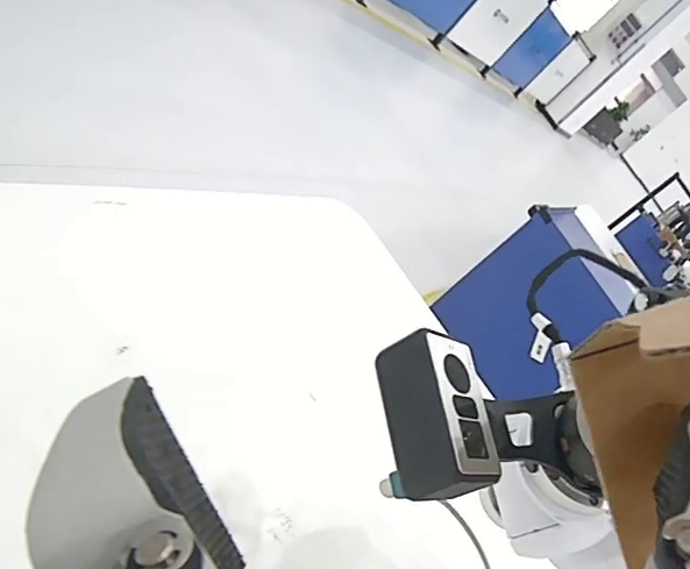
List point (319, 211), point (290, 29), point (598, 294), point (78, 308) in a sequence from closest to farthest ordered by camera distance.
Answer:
point (78, 308), point (319, 211), point (598, 294), point (290, 29)

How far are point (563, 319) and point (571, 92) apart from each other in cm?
594.7

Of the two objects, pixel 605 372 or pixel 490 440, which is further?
pixel 490 440

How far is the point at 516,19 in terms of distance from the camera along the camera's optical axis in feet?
17.31

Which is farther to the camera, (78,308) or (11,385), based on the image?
(78,308)

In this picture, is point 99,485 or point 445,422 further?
point 445,422

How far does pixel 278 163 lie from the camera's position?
2281mm

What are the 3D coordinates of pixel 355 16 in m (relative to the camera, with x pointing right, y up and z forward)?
(0.094, 1.786, 4.203)

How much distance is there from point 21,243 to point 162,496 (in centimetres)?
39.7

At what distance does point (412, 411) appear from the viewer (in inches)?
8.52

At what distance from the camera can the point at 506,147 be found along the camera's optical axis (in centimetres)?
493.7

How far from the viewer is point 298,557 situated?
39.1 cm

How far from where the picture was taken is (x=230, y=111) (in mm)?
2289

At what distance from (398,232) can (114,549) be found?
2516 millimetres

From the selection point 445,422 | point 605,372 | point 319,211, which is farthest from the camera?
point 319,211

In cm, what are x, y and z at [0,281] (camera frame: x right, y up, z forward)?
(-21.9, 0.0, 41.0)

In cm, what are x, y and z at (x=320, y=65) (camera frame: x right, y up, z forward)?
(-10.6, 110.2, 318.3)

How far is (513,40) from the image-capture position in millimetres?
5497

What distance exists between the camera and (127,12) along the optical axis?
2.26 m

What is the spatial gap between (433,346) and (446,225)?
284.4cm

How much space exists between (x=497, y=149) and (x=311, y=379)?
178.43 inches

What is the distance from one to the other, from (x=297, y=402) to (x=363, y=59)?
140.01 inches

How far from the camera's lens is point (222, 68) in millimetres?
2455
